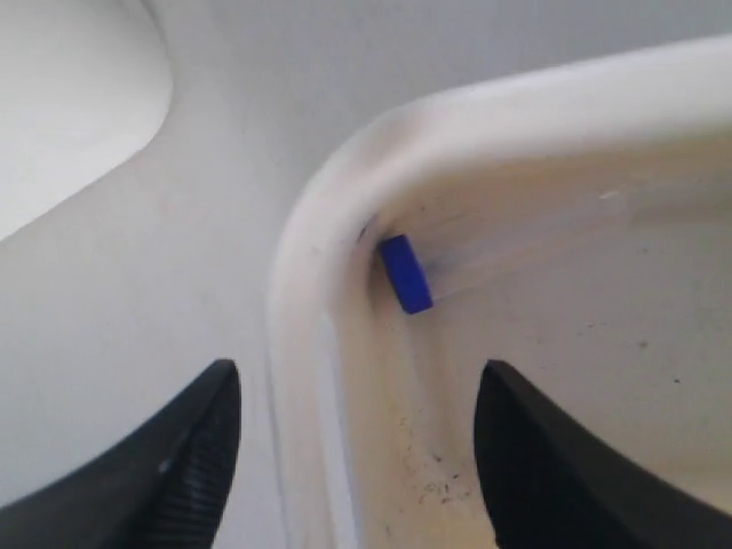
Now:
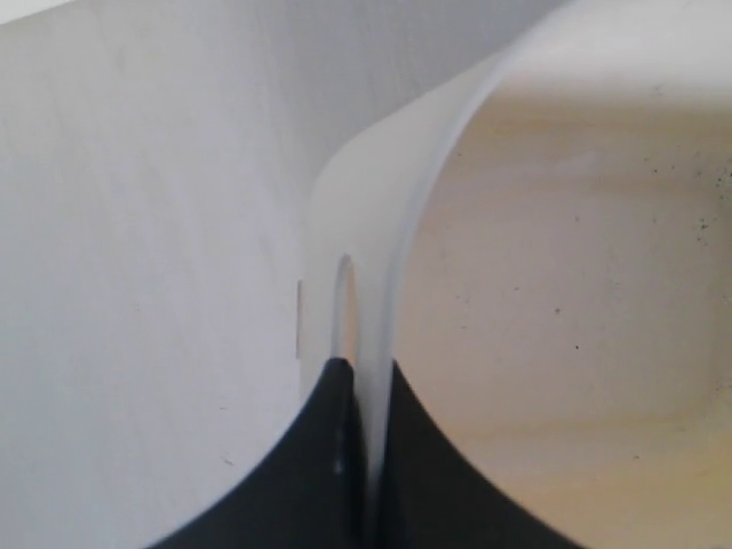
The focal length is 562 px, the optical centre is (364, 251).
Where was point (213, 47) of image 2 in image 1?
[251, 179]
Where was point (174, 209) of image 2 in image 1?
[244, 334]
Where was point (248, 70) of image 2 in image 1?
[285, 191]
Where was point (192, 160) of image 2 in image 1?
[252, 284]
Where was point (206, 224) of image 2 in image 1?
[275, 341]
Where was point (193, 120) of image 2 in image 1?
[246, 248]
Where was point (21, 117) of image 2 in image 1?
[103, 280]
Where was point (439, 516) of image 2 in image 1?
on the gripper
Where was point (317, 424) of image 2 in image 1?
on the gripper
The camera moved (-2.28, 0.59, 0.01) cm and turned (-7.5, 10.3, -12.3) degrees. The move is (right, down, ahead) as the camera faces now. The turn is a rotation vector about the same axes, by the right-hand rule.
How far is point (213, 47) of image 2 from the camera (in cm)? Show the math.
In image 1: (251, 179)
Lens distortion: small
Corrected for the turn = (251, 179) rotated by (7.5, -10.3, 12.3) degrees = (164, 61)
Shift in x = 164 - 213 = -49 px
Pixels from centre = 164 - 364 = -200 px
Depth = (focal length * move right - pixels from centre * move ahead) / shift = (562 * (-2.28) - (-200) * 0.01) / (-49) = (-1281.36 - (-2)) / (-49) = -1279.36 / (-49) = 26.1 cm
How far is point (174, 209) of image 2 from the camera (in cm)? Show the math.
In image 1: (244, 334)
Lens distortion: small
Corrected for the turn = (244, 334) rotated by (7.5, -10.3, 12.3) degrees = (127, 223)
Shift in x = 127 - 174 = -47 px
Pixels from centre = 127 - 364 = -237 px
Depth = (focal length * move right - pixels from centre * move ahead) / shift = (562 * (-2.28) - (-237) * 0.01) / (-47) = (-1281.36 - (-2.37)) / (-47) = -1278.99 / (-47) = 27.2 cm
